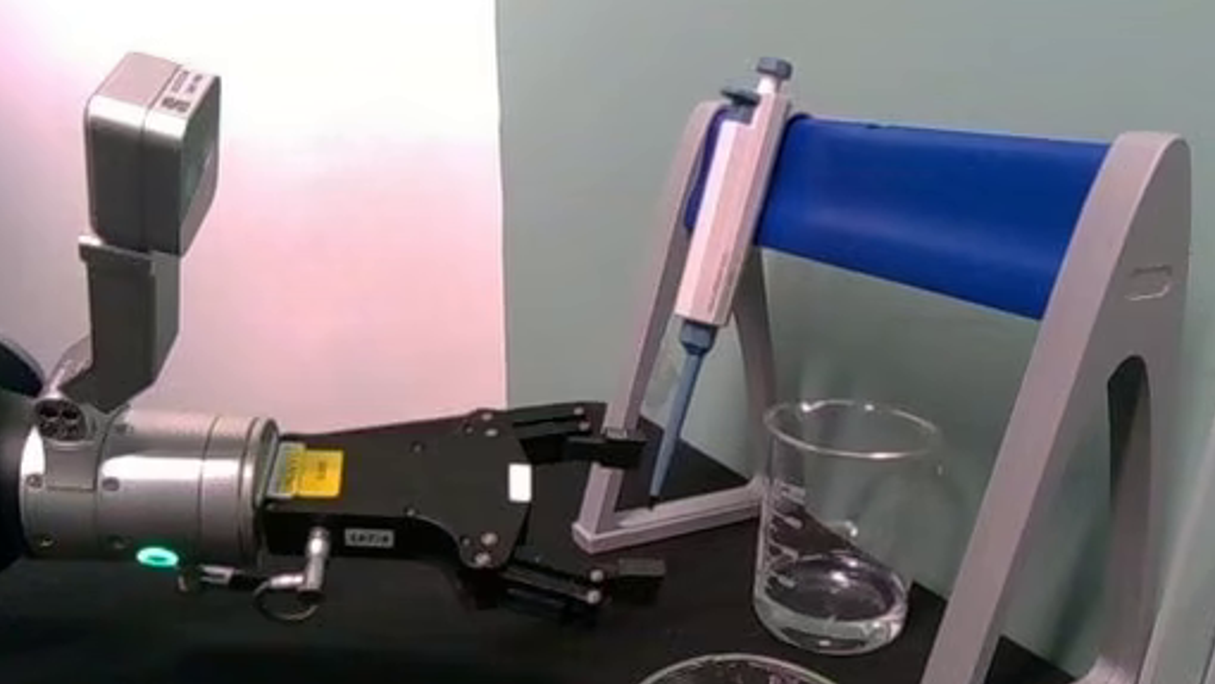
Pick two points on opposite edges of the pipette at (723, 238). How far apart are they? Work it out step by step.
Real size: about 22.0 cm
Opposite edges: (666, 478), (767, 61)
Size in the image = sqrt((767 - 666)^2 + (478 - 61)^2) = 429 px
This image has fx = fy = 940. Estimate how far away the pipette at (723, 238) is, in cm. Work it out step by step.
Distance = focal length * real size / size in the image = 940 * 22.0 / 429 = 48.2 cm
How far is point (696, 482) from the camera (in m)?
0.716
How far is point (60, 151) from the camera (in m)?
0.848
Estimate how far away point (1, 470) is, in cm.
31.1
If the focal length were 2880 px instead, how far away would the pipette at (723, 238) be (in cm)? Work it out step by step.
Distance = focal length * real size / size in the image = 2880 * 22.0 / 429 = 147.7 cm
